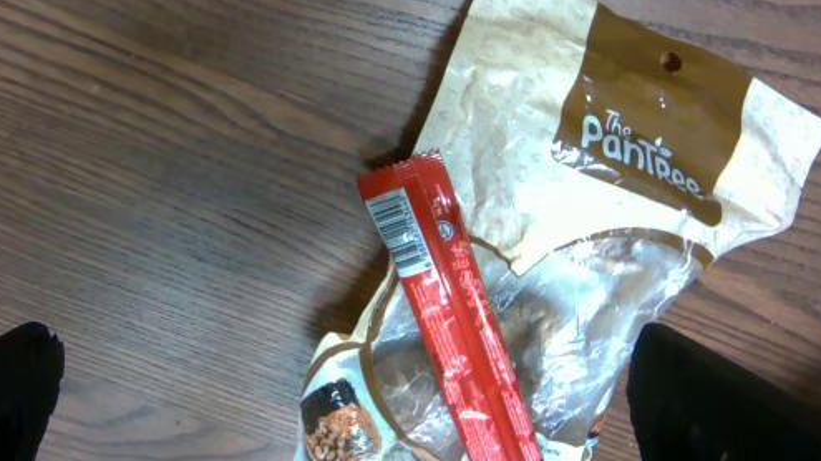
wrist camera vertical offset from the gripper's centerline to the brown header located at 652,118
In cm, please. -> Up: 0.2 centimeters.
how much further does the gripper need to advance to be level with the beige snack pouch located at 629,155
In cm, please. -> 10.3 centimeters.
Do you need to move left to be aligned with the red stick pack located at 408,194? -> Nope.
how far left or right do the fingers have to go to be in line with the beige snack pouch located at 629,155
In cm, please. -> Right: 10.6 centimeters.
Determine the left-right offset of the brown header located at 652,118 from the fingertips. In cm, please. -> Right: 11.5 centimeters.
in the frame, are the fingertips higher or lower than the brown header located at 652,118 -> Lower.
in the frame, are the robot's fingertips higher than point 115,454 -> Yep.
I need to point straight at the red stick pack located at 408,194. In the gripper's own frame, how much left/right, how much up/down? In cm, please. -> Right: 2.8 centimeters, then down: 2.7 centimeters.
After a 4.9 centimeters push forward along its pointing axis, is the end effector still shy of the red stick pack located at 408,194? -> Yep.
